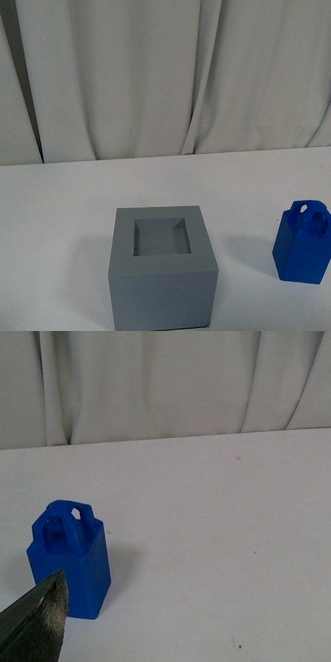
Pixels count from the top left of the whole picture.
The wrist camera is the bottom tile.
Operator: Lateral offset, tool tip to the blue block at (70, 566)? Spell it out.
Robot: left: ninety-five millimetres
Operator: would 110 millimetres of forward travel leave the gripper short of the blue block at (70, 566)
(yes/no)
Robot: yes
